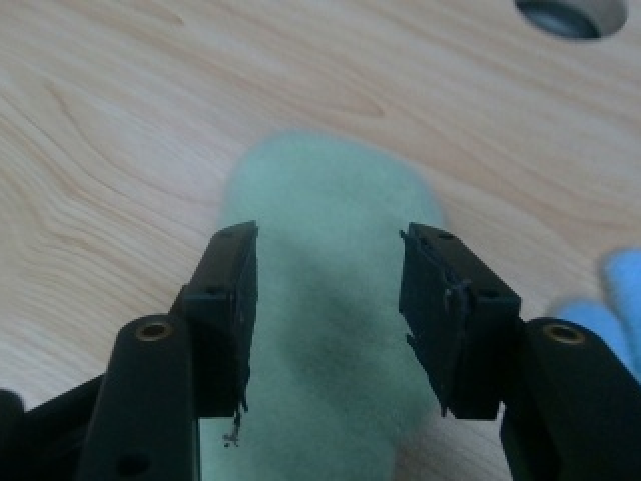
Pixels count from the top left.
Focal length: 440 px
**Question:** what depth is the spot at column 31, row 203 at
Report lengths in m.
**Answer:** Roughly 0.148 metres.

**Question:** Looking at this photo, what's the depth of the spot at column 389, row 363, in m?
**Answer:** Roughly 0.103 metres.

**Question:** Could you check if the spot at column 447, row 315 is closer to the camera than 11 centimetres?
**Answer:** Yes.

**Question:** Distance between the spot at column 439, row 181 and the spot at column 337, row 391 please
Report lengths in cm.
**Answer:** Roughly 9.3 centimetres.

